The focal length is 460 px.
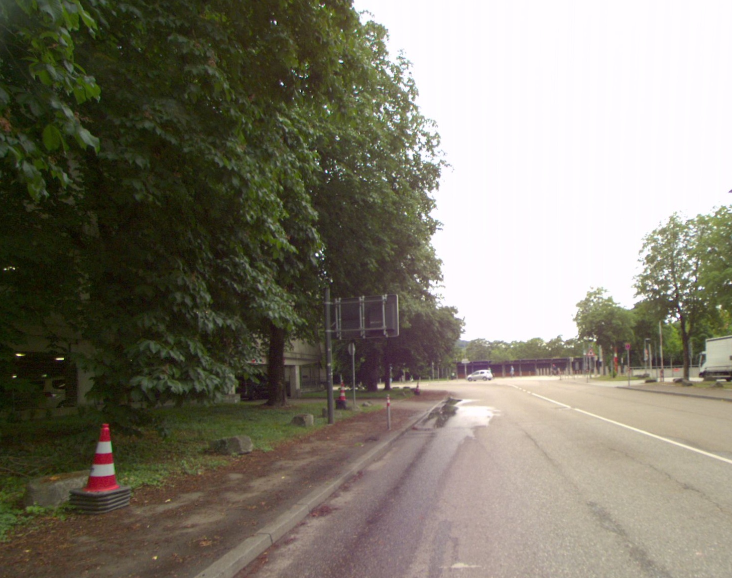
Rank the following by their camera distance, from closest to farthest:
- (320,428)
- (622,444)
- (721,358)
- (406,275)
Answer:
1. (622,444)
2. (320,428)
3. (406,275)
4. (721,358)

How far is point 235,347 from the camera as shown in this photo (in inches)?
363

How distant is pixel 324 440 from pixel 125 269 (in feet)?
19.3

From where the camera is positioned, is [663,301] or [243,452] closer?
[243,452]

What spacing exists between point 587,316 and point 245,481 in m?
42.8

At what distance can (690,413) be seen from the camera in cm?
1257

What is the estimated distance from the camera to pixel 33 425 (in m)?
13.6

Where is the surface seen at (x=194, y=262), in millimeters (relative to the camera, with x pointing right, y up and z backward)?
(-2519, 326, -8171)

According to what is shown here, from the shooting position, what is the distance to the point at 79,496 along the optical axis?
5.42 meters

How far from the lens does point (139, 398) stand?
22.3 feet

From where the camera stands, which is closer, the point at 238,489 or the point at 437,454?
the point at 238,489

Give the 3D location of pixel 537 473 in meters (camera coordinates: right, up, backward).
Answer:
(2.77, -2.95, -6.65)

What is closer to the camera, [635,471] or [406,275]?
[635,471]

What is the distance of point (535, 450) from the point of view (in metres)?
8.80

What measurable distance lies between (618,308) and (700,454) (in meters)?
39.3

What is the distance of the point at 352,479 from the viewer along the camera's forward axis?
23.2 feet

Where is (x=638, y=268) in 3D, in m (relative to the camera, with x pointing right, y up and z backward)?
(18.70, 1.75, -28.98)

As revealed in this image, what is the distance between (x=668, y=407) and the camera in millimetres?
14911

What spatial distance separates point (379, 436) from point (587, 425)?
19.8 feet

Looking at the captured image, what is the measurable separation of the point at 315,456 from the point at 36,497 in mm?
4596

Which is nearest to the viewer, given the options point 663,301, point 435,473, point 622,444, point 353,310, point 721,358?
point 435,473

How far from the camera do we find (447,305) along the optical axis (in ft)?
106

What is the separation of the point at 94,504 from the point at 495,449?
22.8 feet
